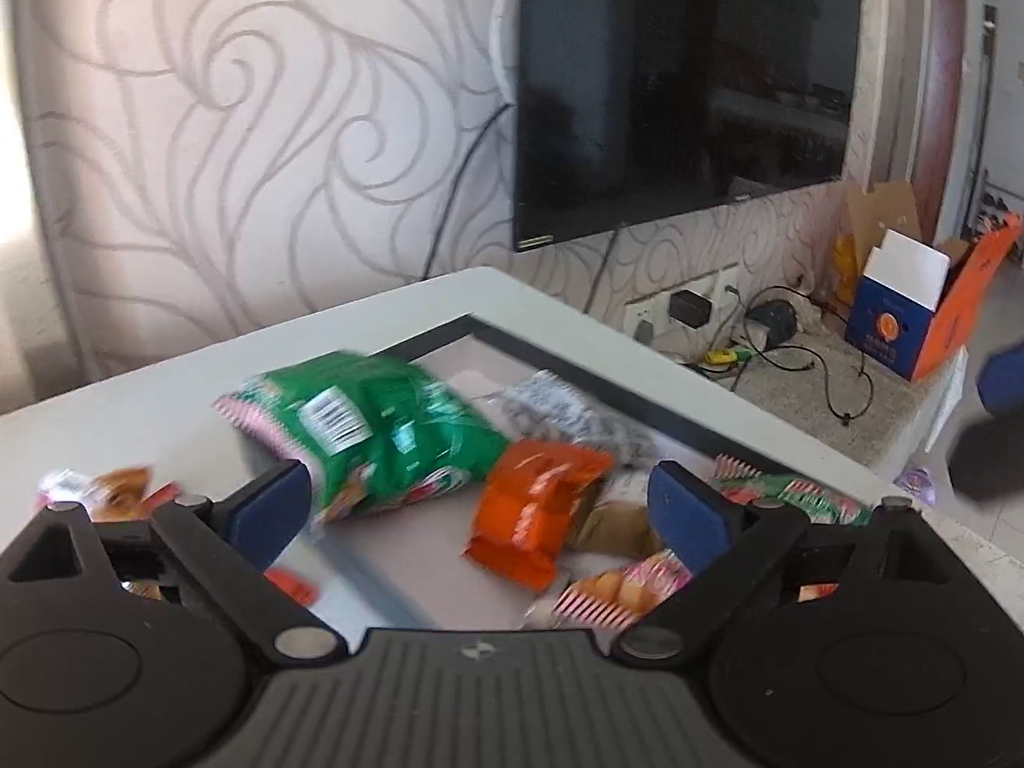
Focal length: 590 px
The horizontal direction the blue-and-orange box at (906, 327) must move in the image to reach the orange packet is left.
Since the blue-and-orange box at (906, 327) won't move, the dark TV must go to the right in the image to meet it.
Distance to the camera of the orange packet, compared with the blue-and-orange box at (906, 327): closer.
Relative to the orange packet, the dark TV in camera depth is farther.
The blue-and-orange box at (906, 327) is the target; the vertical direction the dark TV needs to travel in the image is down.
